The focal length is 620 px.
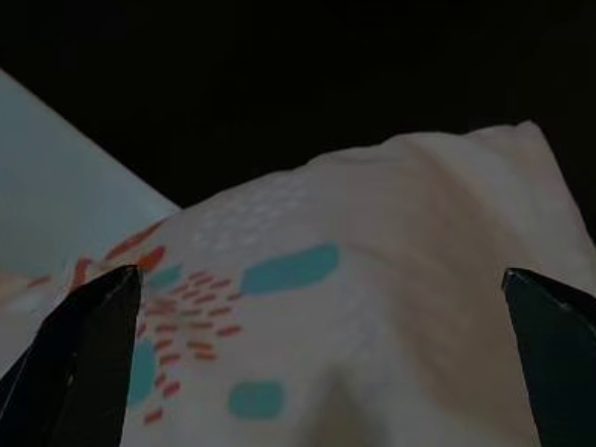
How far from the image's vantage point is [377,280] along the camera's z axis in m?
0.213

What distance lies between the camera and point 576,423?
0.298 feet

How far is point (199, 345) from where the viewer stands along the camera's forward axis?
212 millimetres

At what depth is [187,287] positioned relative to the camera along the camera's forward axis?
0.819 ft

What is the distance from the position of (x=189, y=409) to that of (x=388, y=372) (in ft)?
0.201

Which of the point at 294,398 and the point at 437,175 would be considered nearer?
the point at 294,398

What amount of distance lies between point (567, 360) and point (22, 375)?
7.6 centimetres

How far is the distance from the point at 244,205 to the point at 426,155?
0.098 metres

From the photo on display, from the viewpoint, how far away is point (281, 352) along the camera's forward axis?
0.644 ft

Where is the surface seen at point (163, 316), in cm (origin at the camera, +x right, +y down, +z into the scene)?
(-5.1, 3.5, 23.4)

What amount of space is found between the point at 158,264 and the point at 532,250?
0.169 metres

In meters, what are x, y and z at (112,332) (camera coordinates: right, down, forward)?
(-0.029, 0.017, 0.098)

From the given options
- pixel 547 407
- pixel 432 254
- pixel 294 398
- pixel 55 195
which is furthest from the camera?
pixel 55 195

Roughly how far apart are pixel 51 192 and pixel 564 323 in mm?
403

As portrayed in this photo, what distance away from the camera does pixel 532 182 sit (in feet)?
1.024

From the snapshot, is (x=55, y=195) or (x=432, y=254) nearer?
(x=432, y=254)

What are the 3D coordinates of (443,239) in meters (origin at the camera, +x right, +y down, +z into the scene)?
(0.057, 0.006, 0.248)

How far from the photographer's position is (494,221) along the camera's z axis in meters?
0.291

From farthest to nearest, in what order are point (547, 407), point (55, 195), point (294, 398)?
point (55, 195), point (294, 398), point (547, 407)

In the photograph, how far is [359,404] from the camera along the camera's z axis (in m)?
0.174

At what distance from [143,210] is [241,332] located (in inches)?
10.76

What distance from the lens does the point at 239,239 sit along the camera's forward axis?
265 millimetres

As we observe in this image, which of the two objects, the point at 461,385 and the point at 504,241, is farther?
the point at 504,241
